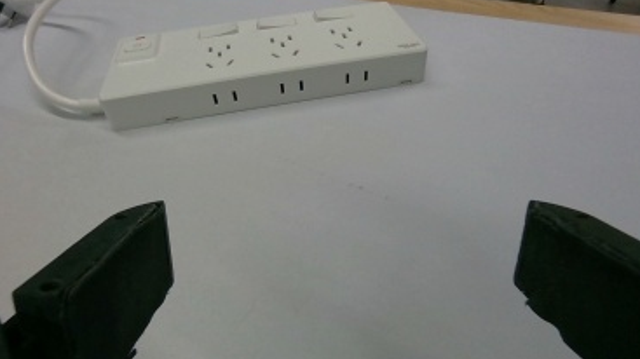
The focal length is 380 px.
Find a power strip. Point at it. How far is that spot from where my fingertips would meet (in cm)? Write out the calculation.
Where the fingertips would meet: at (339, 211), depth ≈ 11.2 cm
Power strip: at (264, 61), depth ≈ 24.8 cm
Forward = object depth − fingertip depth = 24.8 − 11.2 = 13.6 cm
Right of the fingertips ≈ -3.9 cm
Down from the fingertips ≈ -9.0 cm
Total distance = √(forward² + right² + down²) = √(13.6² + (-3.9)² + (-9.0)²) = 16.8 cm
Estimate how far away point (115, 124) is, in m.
0.243
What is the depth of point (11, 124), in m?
0.262
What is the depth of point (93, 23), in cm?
37.5
